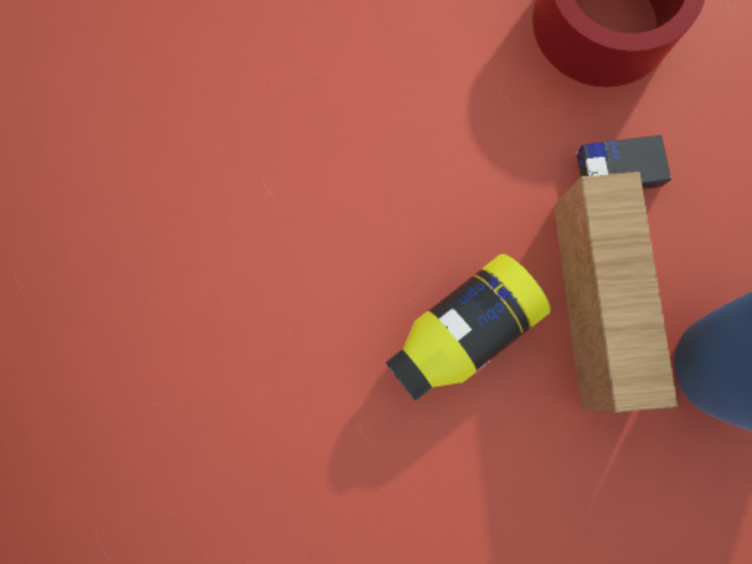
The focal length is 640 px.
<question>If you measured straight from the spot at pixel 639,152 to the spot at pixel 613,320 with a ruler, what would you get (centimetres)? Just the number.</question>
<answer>13.1</answer>
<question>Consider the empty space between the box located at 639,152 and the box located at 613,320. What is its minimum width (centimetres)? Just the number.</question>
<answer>0.4</answer>
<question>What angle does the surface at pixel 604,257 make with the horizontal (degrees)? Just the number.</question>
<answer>0</answer>
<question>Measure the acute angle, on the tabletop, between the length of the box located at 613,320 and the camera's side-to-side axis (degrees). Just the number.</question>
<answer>85</answer>
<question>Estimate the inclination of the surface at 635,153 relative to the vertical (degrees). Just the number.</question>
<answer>90</answer>
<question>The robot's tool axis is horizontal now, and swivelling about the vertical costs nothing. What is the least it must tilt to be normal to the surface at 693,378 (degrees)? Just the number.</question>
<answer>8</answer>
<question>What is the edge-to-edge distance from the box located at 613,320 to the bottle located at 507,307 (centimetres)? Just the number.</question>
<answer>1.9</answer>
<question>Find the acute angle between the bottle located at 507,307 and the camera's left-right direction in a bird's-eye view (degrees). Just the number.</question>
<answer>38</answer>
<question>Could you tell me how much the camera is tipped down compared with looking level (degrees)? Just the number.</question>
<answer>80</answer>
